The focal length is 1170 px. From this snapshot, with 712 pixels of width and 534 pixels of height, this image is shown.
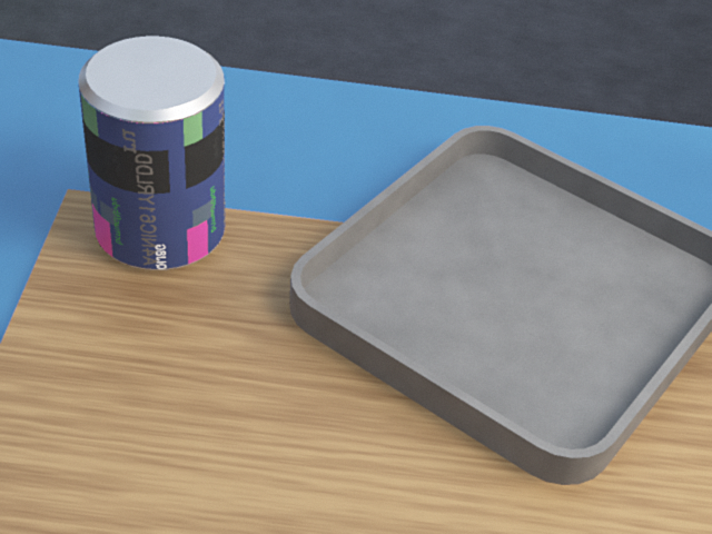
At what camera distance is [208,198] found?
628 mm

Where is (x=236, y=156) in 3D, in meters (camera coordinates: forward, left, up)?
(0.732, 0.075, 0.070)

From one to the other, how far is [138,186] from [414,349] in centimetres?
16.8

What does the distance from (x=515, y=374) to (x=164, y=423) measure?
18.3cm

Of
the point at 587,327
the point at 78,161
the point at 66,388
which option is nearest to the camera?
the point at 66,388

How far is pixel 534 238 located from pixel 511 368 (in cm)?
10.6

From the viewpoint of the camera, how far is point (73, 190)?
693 mm

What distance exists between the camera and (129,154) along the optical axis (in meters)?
0.588

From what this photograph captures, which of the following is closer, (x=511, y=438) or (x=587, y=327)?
(x=511, y=438)

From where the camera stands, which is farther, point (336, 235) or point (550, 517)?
point (336, 235)

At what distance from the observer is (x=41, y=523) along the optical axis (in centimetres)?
52.7

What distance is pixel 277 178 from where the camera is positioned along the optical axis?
28.31 inches

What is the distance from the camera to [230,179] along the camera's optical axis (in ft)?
2.346

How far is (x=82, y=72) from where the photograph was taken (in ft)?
1.953

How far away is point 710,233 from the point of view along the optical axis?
67.4cm

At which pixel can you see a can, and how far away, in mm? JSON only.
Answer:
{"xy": [155, 150], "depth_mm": 586}

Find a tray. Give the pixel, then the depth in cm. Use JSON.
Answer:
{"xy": [514, 299], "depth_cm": 64.9}

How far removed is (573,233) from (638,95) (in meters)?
1.470

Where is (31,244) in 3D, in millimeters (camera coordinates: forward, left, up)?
(661, 184, 13)
